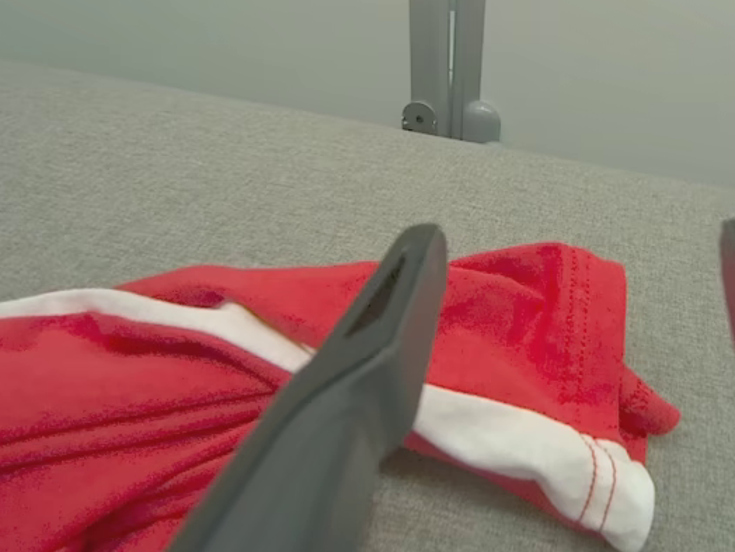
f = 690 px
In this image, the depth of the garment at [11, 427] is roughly 7.5 in.
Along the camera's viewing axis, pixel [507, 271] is 9.0 in out.
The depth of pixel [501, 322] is 8.7 in.
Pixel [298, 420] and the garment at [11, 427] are 5.3 in apart.
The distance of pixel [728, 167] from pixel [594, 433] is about 21.6 in.
